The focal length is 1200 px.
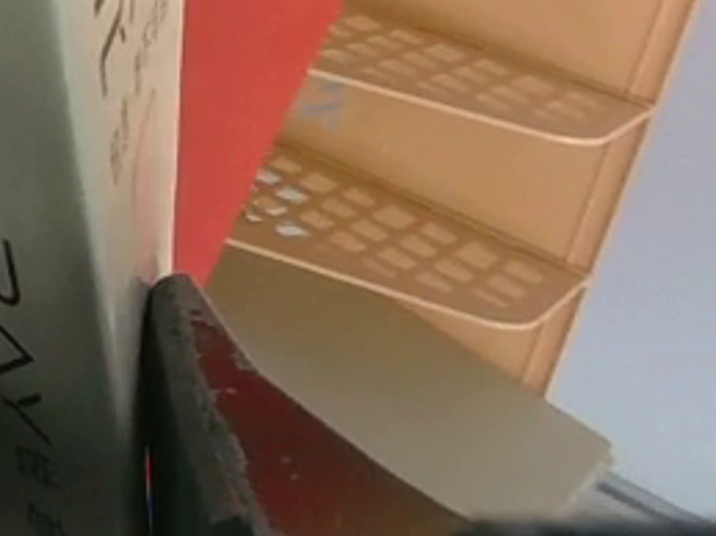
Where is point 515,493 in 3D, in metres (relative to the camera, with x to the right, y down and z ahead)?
(0.059, 0.089, 0.516)

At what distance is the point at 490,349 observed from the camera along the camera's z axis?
1.938 ft

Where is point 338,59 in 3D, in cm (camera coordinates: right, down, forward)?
(-0.9, -8.6, 50.0)

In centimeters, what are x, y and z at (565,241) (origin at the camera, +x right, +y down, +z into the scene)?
(8.7, -1.3, 56.3)

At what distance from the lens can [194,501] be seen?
0.078 m

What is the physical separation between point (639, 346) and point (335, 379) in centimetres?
22.9

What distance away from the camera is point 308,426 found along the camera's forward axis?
0.314 feet

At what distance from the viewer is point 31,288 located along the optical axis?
10.1cm

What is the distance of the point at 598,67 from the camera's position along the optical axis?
0.538 m

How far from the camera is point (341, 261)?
54.1 cm

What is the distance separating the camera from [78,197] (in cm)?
9.3

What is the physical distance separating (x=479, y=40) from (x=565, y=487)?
19.4 centimetres

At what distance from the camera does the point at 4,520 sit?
0.123m

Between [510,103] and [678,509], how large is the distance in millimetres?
329

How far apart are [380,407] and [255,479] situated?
451 mm

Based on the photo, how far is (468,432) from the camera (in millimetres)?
539
